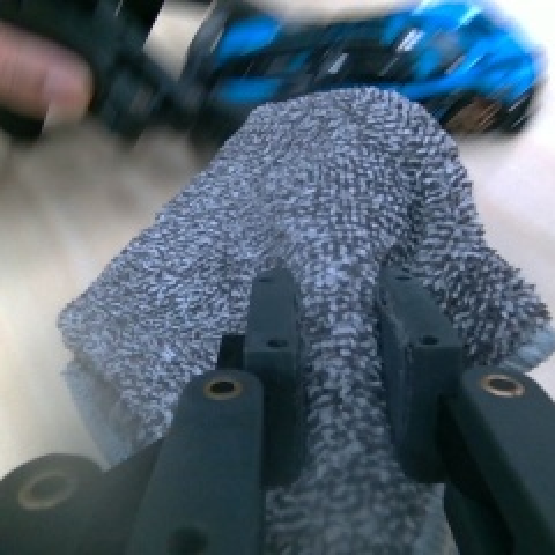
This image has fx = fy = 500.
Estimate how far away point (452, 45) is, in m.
0.202
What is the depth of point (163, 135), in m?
0.237
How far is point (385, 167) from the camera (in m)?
0.131
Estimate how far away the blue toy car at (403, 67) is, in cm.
20.1
